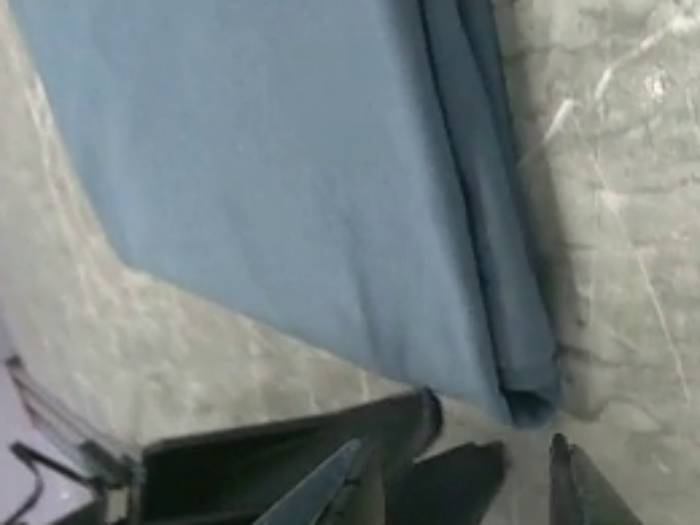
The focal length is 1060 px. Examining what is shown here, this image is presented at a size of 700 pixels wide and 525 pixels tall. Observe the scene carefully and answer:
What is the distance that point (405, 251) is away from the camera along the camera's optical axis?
24.9 cm

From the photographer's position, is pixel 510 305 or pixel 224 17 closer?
pixel 510 305

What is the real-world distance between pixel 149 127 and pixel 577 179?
17.0cm

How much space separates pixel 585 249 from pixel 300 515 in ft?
0.44

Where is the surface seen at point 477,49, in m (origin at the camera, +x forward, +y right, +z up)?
(0.223, 0.027, 0.044)

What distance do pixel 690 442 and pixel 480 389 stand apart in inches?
2.01

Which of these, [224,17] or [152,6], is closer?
[224,17]

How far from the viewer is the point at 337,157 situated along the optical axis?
258mm

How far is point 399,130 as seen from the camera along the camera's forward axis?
22.8 cm

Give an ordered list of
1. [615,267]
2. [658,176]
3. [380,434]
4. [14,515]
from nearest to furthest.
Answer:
[658,176]
[615,267]
[380,434]
[14,515]

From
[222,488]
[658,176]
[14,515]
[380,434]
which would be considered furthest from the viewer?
[14,515]

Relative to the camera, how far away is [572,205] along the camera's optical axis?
0.23m

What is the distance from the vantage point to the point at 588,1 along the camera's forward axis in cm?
20.0

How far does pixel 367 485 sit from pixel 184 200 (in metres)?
0.24

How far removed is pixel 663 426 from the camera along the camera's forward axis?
0.760ft

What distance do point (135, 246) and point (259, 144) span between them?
0.14 m

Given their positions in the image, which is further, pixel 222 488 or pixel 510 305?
pixel 222 488

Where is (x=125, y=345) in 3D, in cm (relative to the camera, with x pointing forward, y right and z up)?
(61.0, -12.3, -4.7)

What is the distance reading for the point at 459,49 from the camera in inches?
8.60

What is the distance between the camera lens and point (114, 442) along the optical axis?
76.3 cm

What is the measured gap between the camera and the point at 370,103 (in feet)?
0.77

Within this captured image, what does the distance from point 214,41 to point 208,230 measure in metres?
0.08

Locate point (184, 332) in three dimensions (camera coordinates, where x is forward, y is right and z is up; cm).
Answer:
(50.9, -7.6, -3.3)
